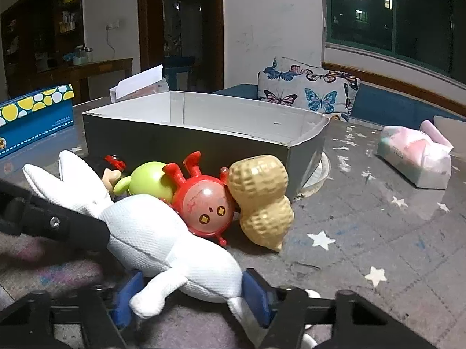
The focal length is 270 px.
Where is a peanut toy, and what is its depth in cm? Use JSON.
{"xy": [258, 181], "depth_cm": 18.3}
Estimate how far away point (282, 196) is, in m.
0.191
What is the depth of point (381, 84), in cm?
160.6
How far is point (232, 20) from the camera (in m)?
1.763
